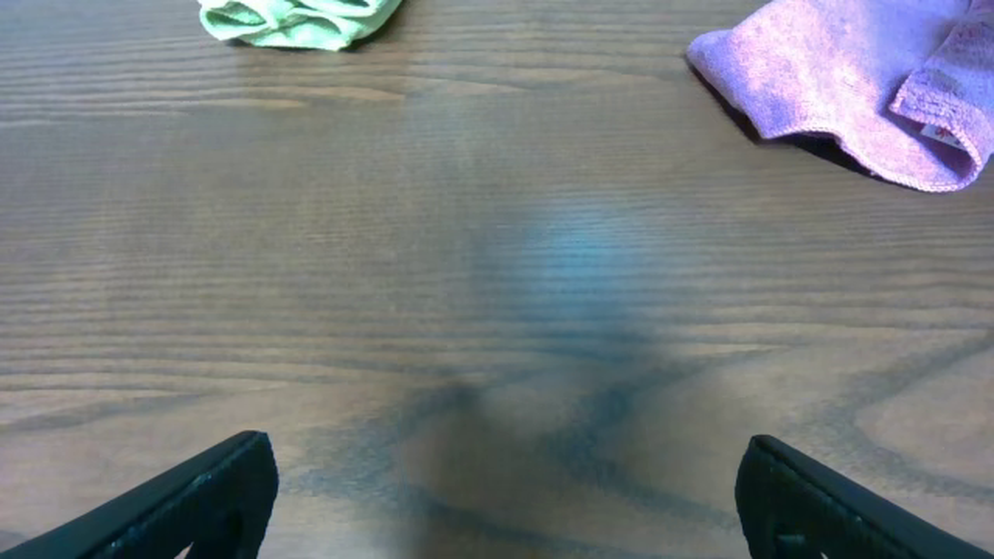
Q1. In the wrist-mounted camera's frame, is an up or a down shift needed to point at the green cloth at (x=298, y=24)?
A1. up

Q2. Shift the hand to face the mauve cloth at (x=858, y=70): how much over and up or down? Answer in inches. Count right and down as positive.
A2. [8.5, -2.1]

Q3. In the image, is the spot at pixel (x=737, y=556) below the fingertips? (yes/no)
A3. Yes.

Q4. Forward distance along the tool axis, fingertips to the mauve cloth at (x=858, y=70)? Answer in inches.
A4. 10.0

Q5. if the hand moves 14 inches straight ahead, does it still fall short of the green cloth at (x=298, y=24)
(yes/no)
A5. No.

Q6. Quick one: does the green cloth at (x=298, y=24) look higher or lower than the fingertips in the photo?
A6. Higher.

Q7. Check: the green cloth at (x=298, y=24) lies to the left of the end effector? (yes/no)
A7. Yes.

